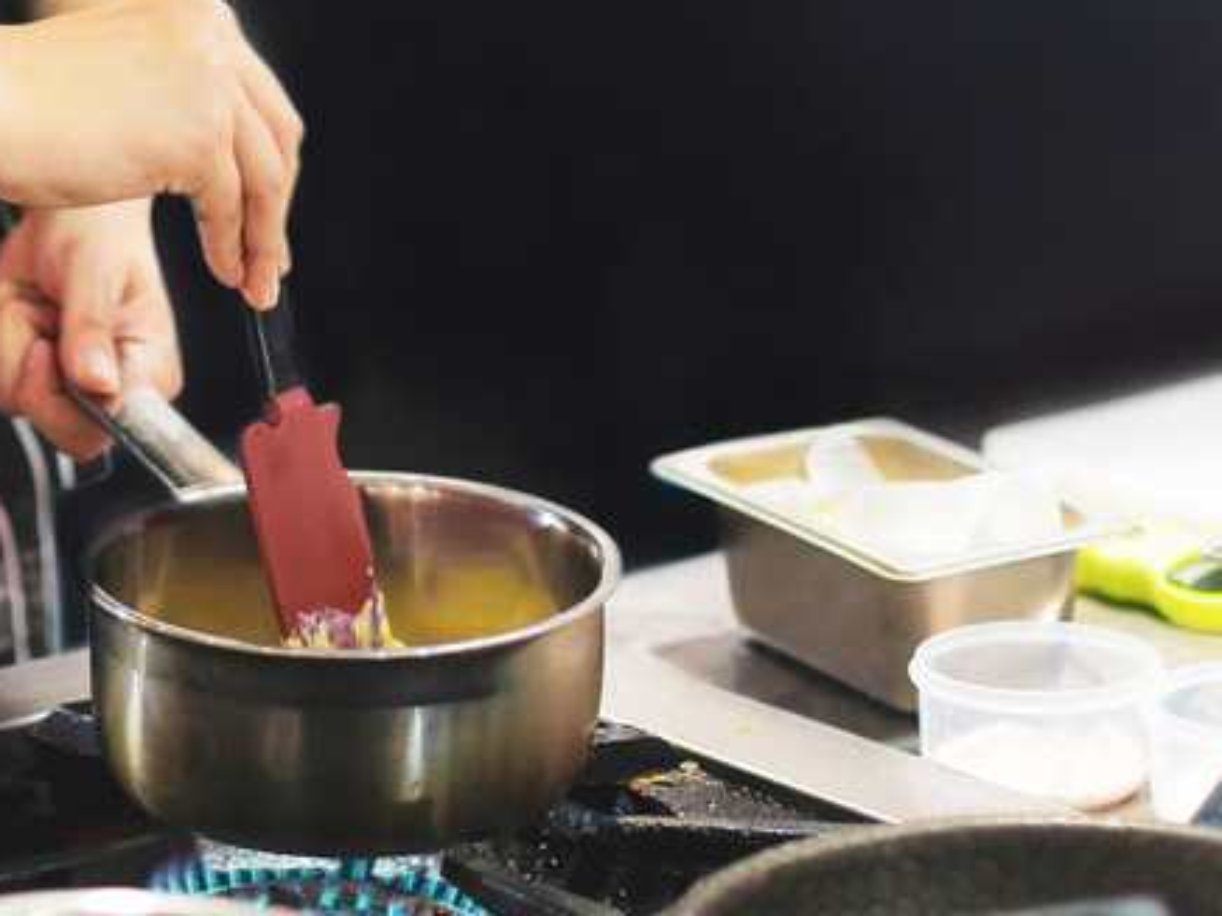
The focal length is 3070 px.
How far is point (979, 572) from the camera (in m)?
1.213
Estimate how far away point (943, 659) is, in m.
1.198
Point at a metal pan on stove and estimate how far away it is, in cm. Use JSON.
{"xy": [326, 701], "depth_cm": 97.0}
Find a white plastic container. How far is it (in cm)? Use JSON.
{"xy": [1038, 707], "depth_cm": 116.0}
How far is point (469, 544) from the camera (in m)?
1.144
